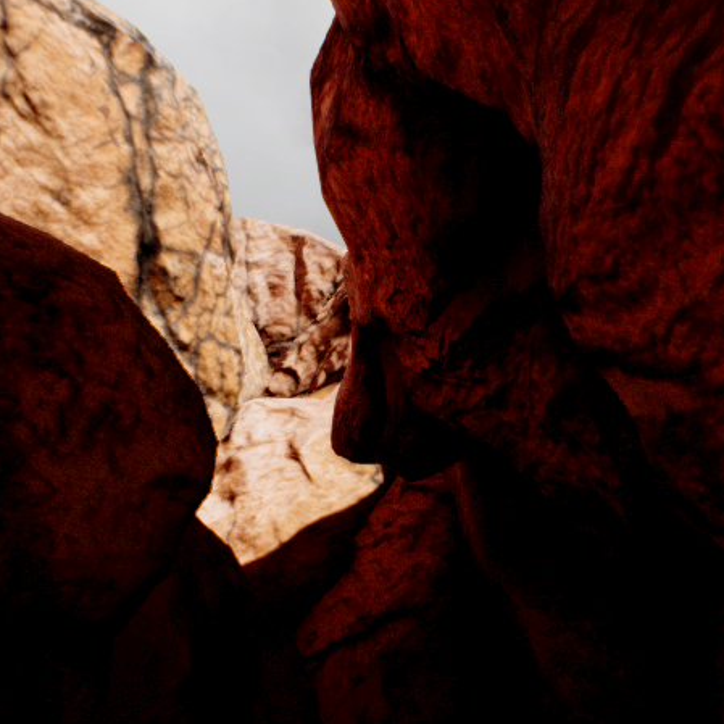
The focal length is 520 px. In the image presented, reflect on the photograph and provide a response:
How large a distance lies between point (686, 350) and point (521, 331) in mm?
3825

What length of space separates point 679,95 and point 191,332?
20.9m

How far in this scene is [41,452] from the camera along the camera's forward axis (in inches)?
164

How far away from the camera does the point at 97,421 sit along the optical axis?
14.7 feet

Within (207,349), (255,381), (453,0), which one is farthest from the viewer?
(255,381)

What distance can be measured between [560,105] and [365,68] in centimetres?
282

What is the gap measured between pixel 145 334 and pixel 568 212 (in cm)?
363

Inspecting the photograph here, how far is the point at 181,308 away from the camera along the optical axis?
2088 centimetres

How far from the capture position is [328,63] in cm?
595

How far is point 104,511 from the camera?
4371 millimetres

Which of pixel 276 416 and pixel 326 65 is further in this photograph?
pixel 276 416

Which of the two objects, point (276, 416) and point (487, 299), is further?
point (276, 416)

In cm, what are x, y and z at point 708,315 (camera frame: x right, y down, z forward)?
(150, -20, 212)

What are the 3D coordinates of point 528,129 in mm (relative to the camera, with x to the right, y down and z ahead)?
(1192, -1647, 3653)

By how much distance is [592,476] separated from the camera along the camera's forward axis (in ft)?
16.0

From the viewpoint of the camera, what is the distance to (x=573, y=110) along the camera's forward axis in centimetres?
248

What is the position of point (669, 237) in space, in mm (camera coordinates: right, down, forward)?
(1345, -538, 2172)

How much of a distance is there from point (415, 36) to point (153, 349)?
3.28m

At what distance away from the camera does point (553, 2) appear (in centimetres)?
252

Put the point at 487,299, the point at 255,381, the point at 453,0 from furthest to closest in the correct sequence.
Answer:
the point at 255,381 → the point at 487,299 → the point at 453,0

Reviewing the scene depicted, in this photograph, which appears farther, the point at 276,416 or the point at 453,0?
the point at 276,416

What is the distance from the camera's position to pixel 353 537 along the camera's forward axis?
19186mm

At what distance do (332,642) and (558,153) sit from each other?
54.4 ft
